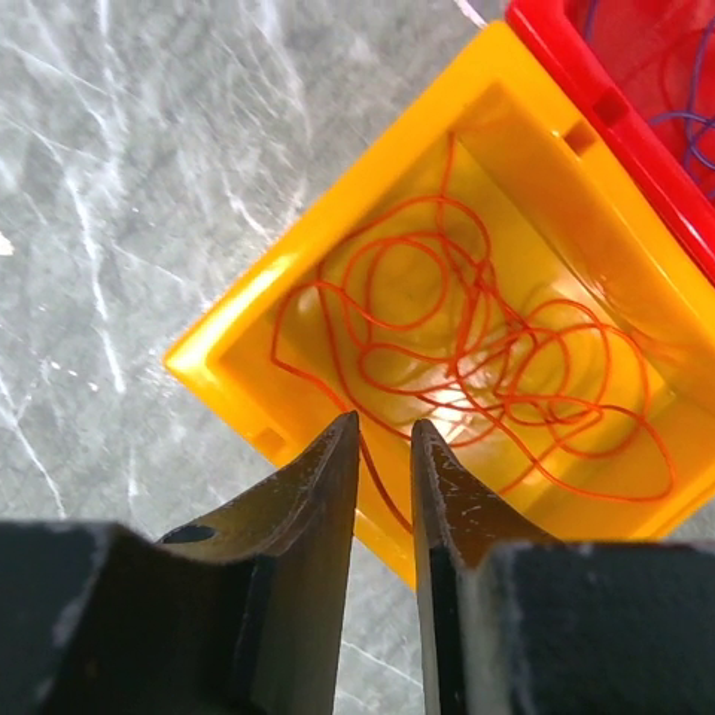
the yellow bin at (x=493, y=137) side relative to gripper (left/right): right
the yellow bin along-axis offset from the gripper tips (m): 0.085
